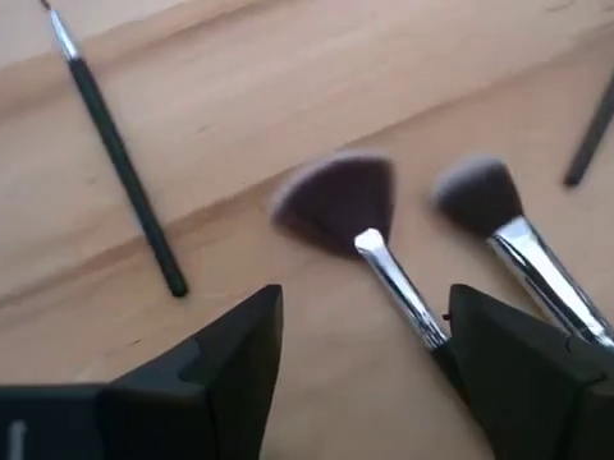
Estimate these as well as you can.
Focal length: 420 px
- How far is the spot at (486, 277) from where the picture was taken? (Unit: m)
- 0.128 m
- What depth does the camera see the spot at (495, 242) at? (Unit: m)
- 0.127 m
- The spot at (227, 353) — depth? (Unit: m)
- 0.069 m
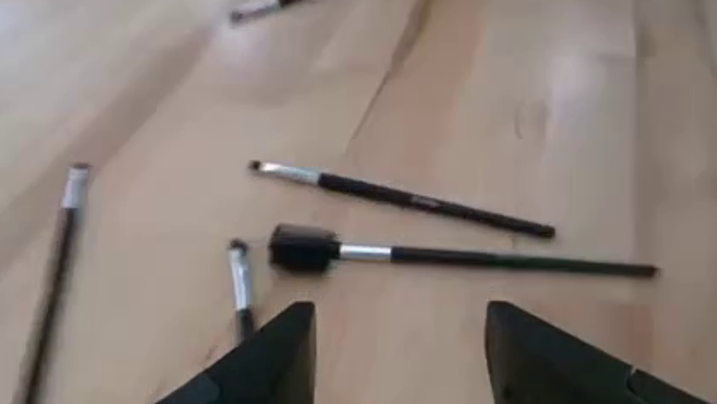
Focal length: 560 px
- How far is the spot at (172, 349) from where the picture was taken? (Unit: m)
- 0.196 m
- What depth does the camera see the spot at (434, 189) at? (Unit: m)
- 0.254 m
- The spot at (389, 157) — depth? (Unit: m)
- 0.273 m
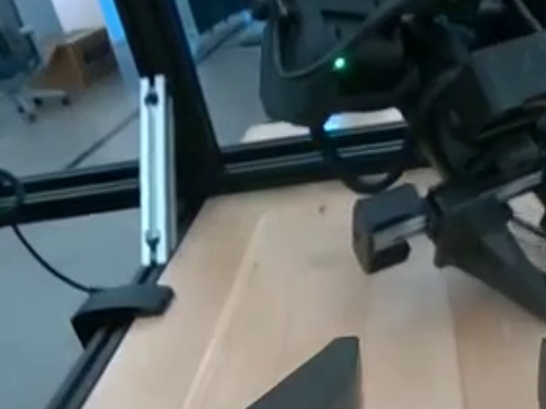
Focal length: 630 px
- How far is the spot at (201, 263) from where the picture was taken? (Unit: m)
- 0.461 m
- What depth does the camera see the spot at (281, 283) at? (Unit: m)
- 0.408 m
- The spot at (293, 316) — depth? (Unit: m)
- 0.370 m
